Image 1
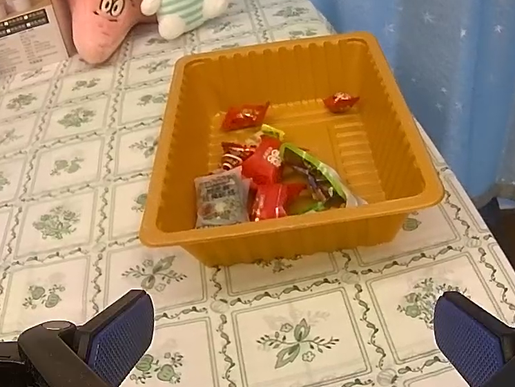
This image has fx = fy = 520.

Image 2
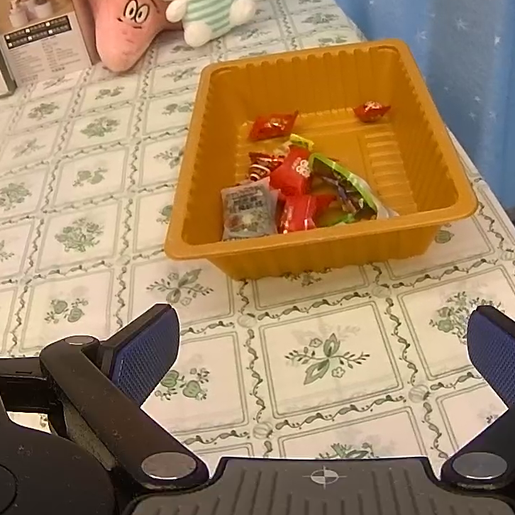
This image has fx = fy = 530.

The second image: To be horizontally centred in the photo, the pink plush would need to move right.
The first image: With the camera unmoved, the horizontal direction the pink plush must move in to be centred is right.
